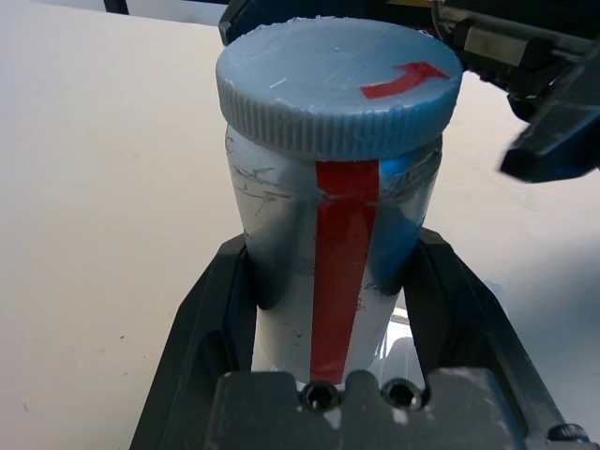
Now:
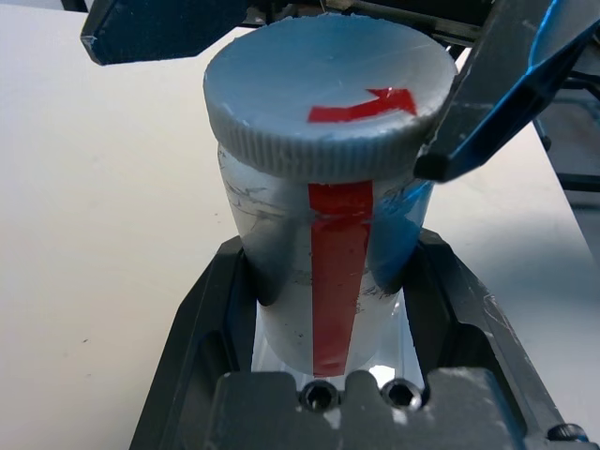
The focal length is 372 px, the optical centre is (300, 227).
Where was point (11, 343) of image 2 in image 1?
[39, 334]
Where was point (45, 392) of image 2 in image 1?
[71, 386]
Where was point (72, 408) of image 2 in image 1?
[97, 405]
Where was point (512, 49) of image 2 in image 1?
out of view
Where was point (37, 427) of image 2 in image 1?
[62, 422]
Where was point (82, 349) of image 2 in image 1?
[109, 344]
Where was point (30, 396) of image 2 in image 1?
[56, 389]
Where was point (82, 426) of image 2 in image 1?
[107, 424]
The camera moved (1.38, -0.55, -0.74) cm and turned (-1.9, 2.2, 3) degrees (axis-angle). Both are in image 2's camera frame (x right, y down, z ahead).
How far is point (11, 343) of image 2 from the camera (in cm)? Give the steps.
In image 1: (39, 334)
Lens distortion: small
Corrected for the turn = (39, 334) rotated by (1.9, -2.2, -3) degrees = (26, 338)
Parallax in x = 26 − 11 = 15 px
Pixels from centre = 26 − 300 = -274 px
Depth = (focal length × move right − pixels from centre × move ahead) / parallax = (372 × 1.38 − (-274) × (-0.74)) / 15 = (513.36 − 202.76) / 15 = 310.6 / 15 = 20.7 cm
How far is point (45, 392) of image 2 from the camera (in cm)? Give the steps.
In image 1: (71, 386)
Lens distortion: small
Corrected for the turn = (71, 386) rotated by (1.9, -2.2, -3) degrees = (63, 387)
Parallax in x = 63 − 45 = 18 px
Pixels from centre = 63 − 300 = -237 px
Depth = (focal length × move right − pixels from centre × move ahead) / parallax = (372 × 1.38 − (-237) × (-0.74)) / 18 = (513.36 − 175.38) / 18 = 337.98 / 18 = 18.8 cm
